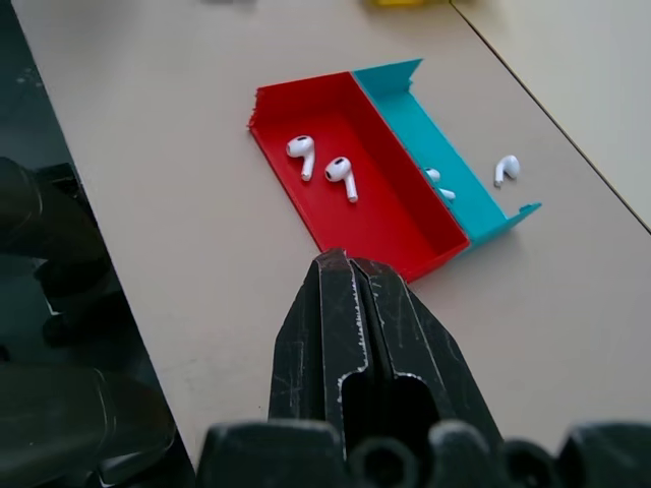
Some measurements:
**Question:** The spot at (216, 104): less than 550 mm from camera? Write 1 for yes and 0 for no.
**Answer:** 1

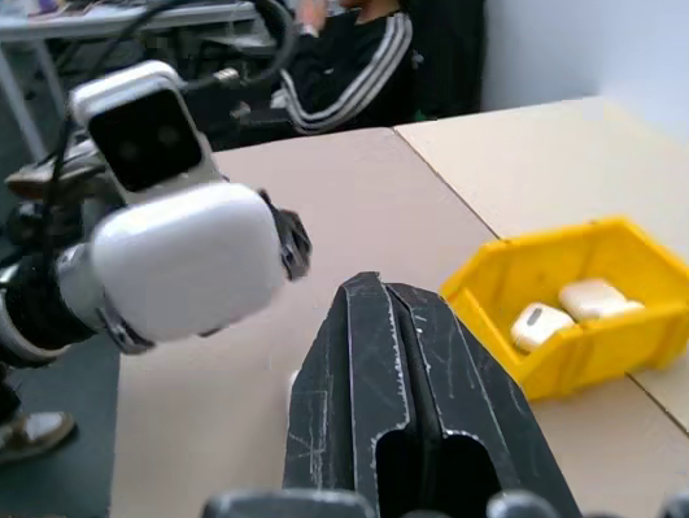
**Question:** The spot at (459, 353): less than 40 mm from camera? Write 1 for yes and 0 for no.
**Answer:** 0

